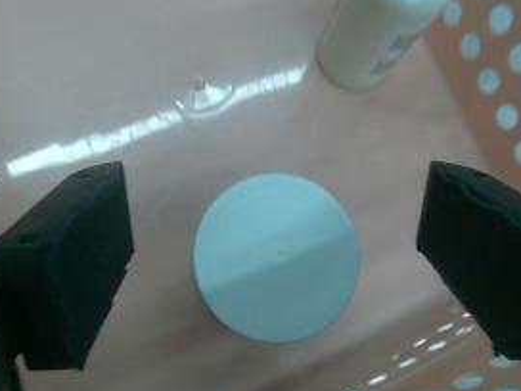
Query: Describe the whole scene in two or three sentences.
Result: The camera looks down between two dark gripper jaws at a smooth, shiny pinkish surface. A pale blue round object sits between the jaws, and part of a white container with dark markings shows near the top. At the right, there is an orange-toned side with rows of round holes, like that of a plastic basket.
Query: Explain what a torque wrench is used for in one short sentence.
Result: It tightens bolts or nuts to a set amount of torque.
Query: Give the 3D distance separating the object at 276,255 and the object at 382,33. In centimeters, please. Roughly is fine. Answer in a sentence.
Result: The segment joining the object at 276,255 and the object at 382,33 has a length of 8 centimetres.
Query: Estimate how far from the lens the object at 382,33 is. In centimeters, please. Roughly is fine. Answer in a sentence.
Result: The scene depth at the object at 382,33 is 13 centimetres.
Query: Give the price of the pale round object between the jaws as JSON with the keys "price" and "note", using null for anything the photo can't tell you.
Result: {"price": null, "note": "The photo doesn't show what this object costs."}
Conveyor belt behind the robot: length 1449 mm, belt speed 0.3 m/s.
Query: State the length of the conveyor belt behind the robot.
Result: 1449 mm
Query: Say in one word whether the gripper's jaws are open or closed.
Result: Open
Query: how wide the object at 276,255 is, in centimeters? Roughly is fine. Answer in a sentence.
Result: The physical width of the object at 276,255 comes out to 4 centimetres.
